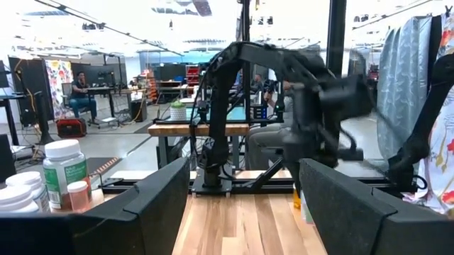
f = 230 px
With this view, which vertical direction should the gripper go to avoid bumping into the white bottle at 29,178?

up

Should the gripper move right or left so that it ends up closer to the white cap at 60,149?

left

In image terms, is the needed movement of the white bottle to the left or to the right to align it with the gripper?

right

